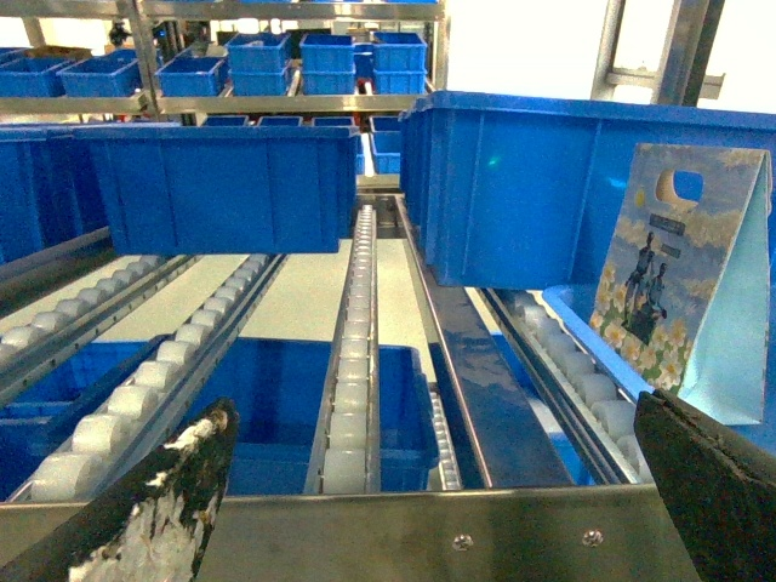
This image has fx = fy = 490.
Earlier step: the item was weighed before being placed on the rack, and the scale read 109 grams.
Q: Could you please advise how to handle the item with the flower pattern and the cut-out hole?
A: Grip it gently to avoid crushing.
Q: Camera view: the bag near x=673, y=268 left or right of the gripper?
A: Right.
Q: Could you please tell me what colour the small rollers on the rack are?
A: White.
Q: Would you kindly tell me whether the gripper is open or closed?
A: It is open.
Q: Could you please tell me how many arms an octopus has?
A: An octopus has eight arms.
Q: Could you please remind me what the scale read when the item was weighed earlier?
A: The scale read 109 grams.
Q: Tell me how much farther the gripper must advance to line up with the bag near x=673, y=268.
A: Approx. 7.2 in.
